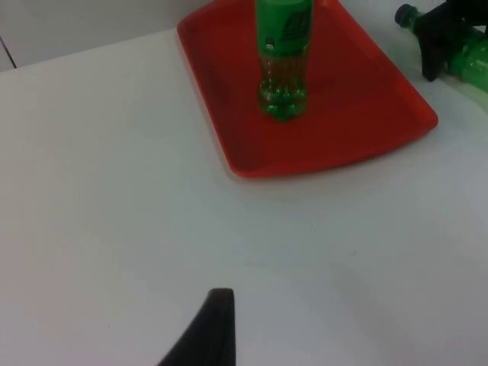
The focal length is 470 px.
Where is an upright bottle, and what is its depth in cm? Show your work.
Pixel: (284, 62)
Edge pixels: (259, 61), (306, 61)
Span in the image = 306 - 259 = 47 px
Physical span ≈ 5.4 cm
Distance from the camera = focal length × physical span / span in the image = 470 × 5.4 / 47 = 54.0 cm
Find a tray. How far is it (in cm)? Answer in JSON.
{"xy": [358, 114], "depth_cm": 58.5}
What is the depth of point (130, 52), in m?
0.70
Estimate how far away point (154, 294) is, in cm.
44.5
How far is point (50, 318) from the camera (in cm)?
43.5
